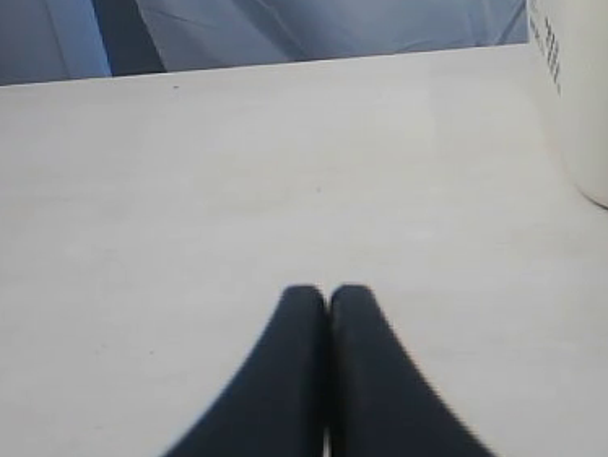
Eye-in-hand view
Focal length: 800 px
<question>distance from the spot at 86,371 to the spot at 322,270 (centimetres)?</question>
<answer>roughly 13.3 cm</answer>
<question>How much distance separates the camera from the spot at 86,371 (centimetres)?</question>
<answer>roughly 41.4 cm</answer>
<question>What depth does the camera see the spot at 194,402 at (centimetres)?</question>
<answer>roughly 38.8 cm</answer>
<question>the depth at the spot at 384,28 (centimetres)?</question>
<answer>roughly 87.7 cm</answer>
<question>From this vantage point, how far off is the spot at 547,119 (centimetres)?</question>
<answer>roughly 53.1 cm</answer>
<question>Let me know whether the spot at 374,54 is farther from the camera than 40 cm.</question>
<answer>yes</answer>
